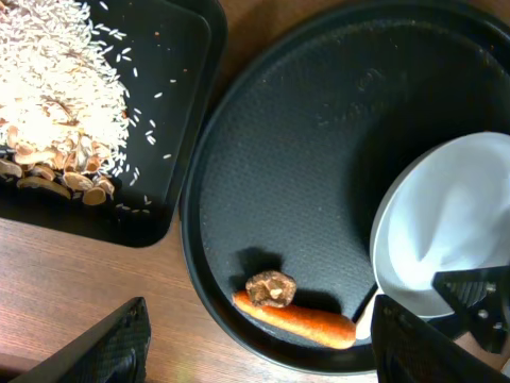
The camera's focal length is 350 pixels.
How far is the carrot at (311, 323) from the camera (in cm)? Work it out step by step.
Real size ~ 12.9 cm
Edge pixels: (233, 301), (355, 336)
Size in the image = sqrt((355 - 233)**2 + (336 - 301)**2) = 127 px
Depth = focal length * real size / size in the image = 350 * 12.9 / 127 = 35.6 cm
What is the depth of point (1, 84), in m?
0.240
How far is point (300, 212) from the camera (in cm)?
31.8
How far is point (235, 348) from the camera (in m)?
0.359
